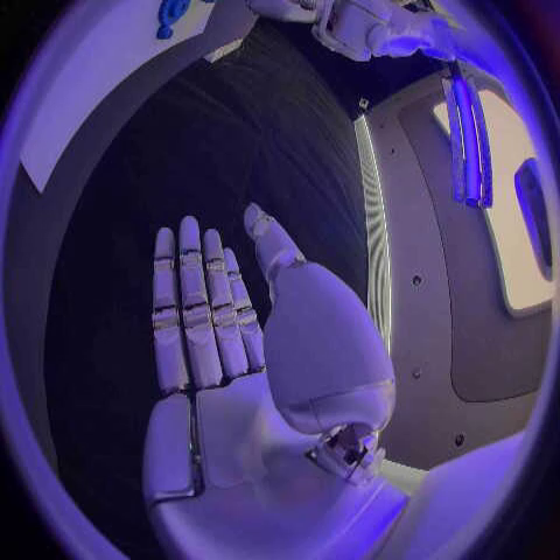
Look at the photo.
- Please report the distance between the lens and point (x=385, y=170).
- about 5.0ft
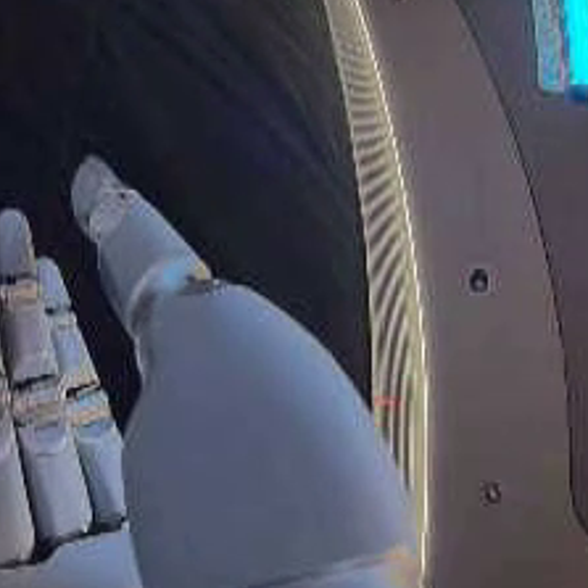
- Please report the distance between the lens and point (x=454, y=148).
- about 5.2ft
